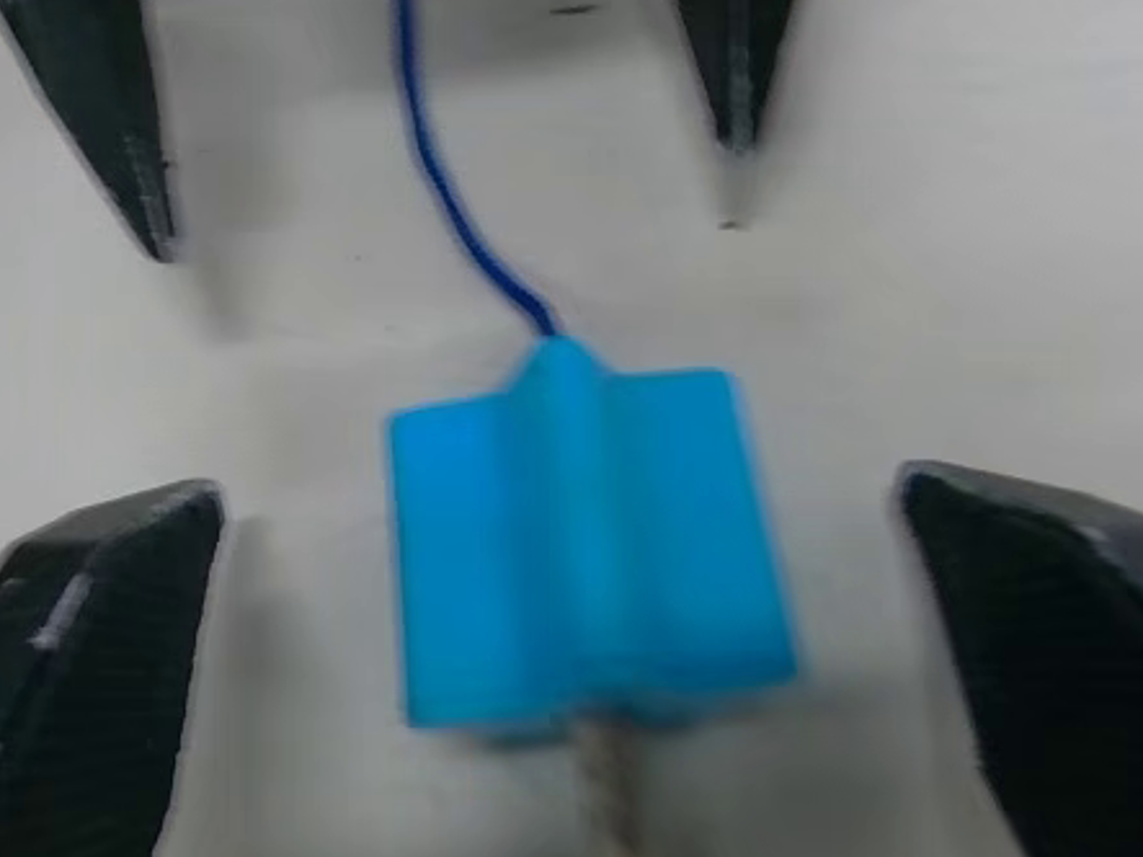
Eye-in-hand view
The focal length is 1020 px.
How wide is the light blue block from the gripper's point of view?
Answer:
32 mm
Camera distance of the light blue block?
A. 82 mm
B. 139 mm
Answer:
A
